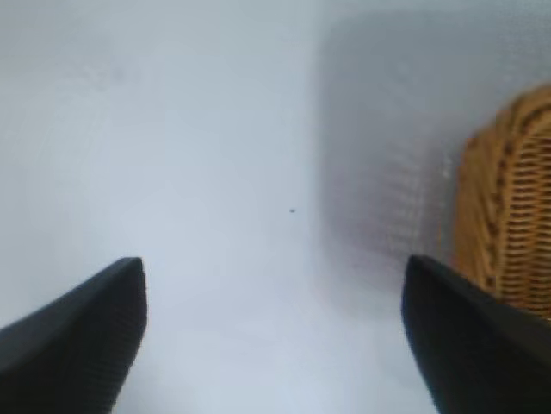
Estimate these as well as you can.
pixel (454, 44) depth from viewpoint: 10.7 in
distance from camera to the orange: no orange visible
farther from camera (pixel (487, 262) vs pixel (76, 303)): pixel (487, 262)
